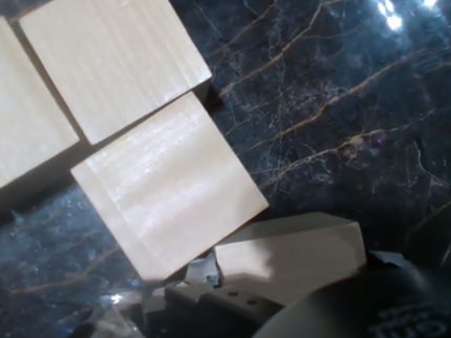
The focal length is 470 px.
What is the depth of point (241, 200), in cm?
19.4
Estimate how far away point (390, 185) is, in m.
0.256
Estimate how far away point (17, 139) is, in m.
0.190
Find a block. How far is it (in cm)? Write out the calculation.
Position in the image: (165, 180)
Edges: (110, 229), (230, 148)
Apparent size = sqrt((230 - 110)**2 + (229 - 148)**2) = 145 px
Actual size ~ 5.9 cm
Depth = focal length * actual size / apparent size = 470 * 5.9 / 145 = 19.1 cm
